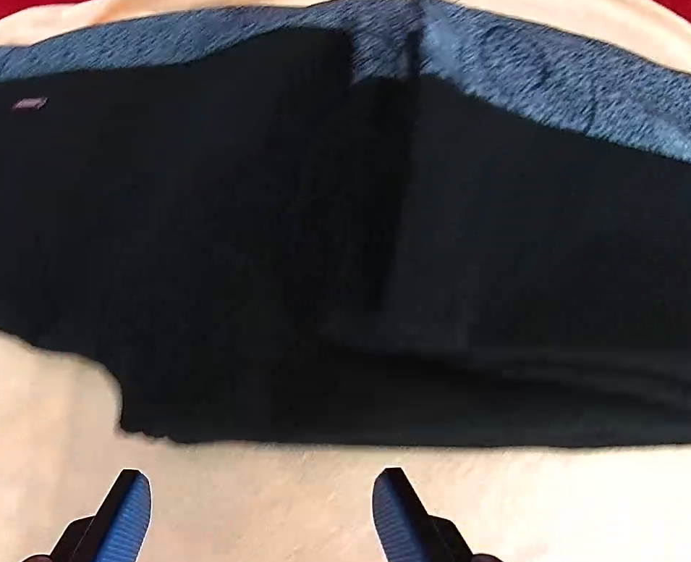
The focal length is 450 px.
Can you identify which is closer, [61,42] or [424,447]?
[424,447]

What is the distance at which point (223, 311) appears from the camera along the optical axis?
163 mm

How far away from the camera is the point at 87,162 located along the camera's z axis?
20.4 centimetres

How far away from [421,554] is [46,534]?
0.21m

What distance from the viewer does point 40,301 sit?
6.98 inches

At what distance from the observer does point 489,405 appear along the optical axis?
0.15 m

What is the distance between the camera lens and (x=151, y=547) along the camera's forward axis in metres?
0.15

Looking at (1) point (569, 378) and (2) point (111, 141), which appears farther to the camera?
(2) point (111, 141)

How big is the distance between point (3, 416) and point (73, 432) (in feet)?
0.18

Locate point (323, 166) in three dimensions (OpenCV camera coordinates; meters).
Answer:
(-0.008, -0.046, 0.175)

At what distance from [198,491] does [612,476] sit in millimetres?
169

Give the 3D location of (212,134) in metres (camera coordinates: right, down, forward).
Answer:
(-0.059, -0.071, 0.196)

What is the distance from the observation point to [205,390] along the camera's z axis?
154 mm

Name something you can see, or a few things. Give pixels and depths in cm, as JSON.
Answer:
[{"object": "pants", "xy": [343, 248], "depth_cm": 16.4}, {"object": "small pink label", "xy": [28, 104], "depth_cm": 21.3}]

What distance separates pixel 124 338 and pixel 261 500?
8.6 centimetres

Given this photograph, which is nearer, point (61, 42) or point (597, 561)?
point (597, 561)

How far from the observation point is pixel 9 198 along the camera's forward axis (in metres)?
0.20

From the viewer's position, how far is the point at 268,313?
16.1 cm
